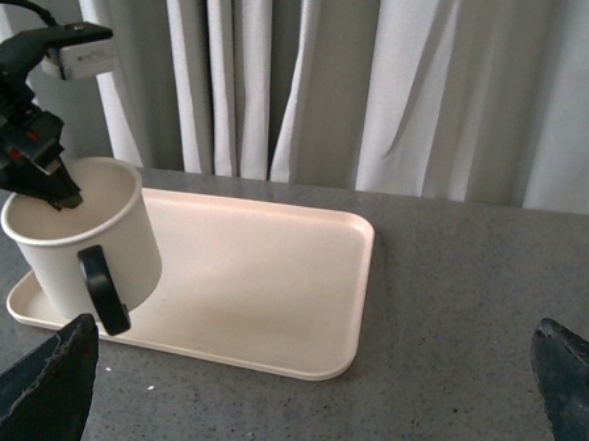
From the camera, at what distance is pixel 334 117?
613 mm

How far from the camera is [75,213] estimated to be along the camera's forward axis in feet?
1.170

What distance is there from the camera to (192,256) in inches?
20.51

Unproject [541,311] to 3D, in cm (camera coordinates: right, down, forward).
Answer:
(21.3, 7.9, 46.1)

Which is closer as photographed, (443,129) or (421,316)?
(421,316)

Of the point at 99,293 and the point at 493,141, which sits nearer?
the point at 99,293

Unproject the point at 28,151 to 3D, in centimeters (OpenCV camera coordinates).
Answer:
(-15.9, -4.1, 30.4)

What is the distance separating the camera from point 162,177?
66.1cm

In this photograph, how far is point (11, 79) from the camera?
0.959 feet

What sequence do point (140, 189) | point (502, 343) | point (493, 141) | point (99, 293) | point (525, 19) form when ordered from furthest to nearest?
point (493, 141) > point (525, 19) > point (502, 343) > point (140, 189) > point (99, 293)

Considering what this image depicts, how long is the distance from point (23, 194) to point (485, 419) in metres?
0.347

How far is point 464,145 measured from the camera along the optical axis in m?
0.574

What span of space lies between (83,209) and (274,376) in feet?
0.609

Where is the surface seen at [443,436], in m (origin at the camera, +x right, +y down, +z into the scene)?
(0.100, 0.145, 0.356)

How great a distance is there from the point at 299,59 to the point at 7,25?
346 millimetres

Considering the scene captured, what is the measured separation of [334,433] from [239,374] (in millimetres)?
84

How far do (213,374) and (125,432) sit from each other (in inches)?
2.94

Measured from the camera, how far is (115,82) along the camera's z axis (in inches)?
23.87

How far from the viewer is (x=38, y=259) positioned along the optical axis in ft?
1.022

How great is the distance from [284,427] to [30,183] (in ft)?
0.763

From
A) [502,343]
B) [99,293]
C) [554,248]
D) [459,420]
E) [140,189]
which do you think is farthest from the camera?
[554,248]

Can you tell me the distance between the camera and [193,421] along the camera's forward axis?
36.0cm

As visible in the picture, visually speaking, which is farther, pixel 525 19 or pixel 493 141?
pixel 493 141
